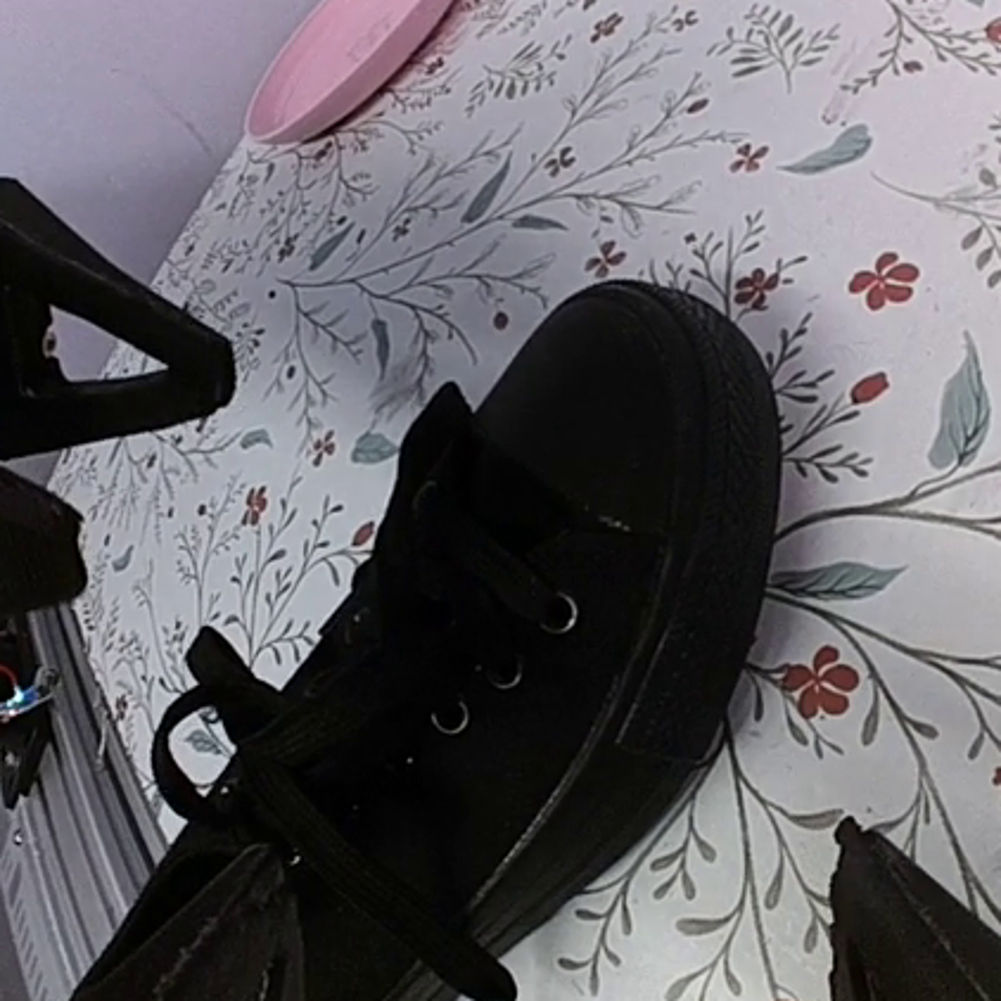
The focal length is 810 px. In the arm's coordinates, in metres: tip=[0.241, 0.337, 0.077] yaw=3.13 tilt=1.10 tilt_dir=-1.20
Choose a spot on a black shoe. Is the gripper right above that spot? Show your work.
Black shoe: at (511, 696)
Going straight down, the gripper lands at: (780, 877)
Gap right in the image: about -0.037 m
Gap up in the image: about 0.040 m
Image right, in the arm's axes = (cos(yaw), sin(yaw)) = (cos(3.13), sin(3.13)) = (-1.000, 0.012)
Image up, in the arm's axes = (-sin(yaw), cos(yaw)) = (-0.012, -1.000)
Move = gap right * image right + gap up * image up = -0.037 * (-1.000, 0.012) + 0.040 * (-0.012, -1.000) = (0.037, -0.040) m
New position = tip + move = (0.241, 0.337) + (0.037, -0.040) = (0.278, 0.297) m
Distance to move = sqrt(0.037^2 + (-0.040)^2) = 0.054 m
Lined up (within 0.02 m)? 0.054 >= 0.02, so no
